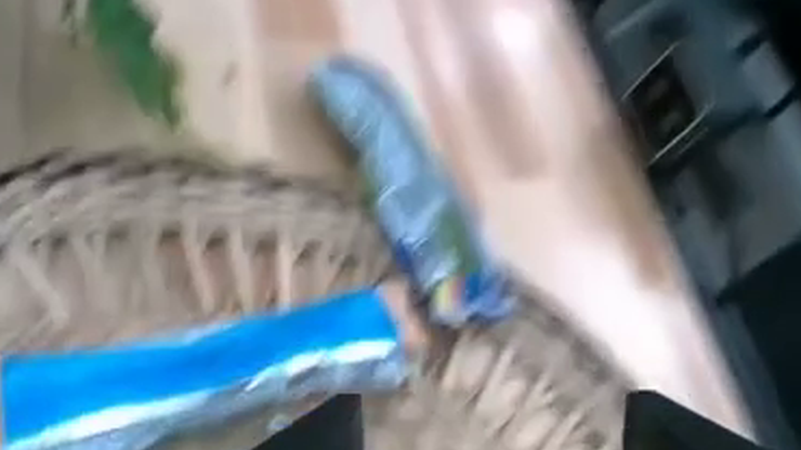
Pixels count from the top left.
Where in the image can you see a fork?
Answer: I don't see the fork anywhere in the frame.
how far forward along the tool axis is the blue bar at [182, 386] relative to the finger tips
Answer: 0.090 meters.
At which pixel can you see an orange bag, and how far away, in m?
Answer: I don't see any orange bag in this image.
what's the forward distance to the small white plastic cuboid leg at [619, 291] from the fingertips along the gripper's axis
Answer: I don't see the small white plastic cuboid leg anywhere in the frame.
